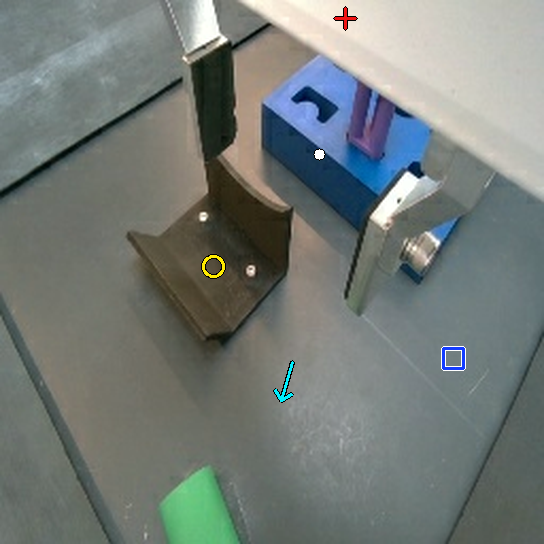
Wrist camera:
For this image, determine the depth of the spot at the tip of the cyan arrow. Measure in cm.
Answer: Approx. 29.0 cm
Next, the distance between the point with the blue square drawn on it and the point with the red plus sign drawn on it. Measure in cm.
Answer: Approx. 29.9 cm
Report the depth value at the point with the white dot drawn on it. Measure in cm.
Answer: Approx. 36.0 cm
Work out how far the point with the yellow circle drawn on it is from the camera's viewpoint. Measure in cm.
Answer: Approx. 34.1 cm
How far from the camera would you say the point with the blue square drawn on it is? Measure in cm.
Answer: Approx. 30.7 cm
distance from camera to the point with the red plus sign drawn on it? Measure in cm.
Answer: Approx. 7.5 cm
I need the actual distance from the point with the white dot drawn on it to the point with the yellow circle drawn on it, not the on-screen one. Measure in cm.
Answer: Approx. 14.7 cm
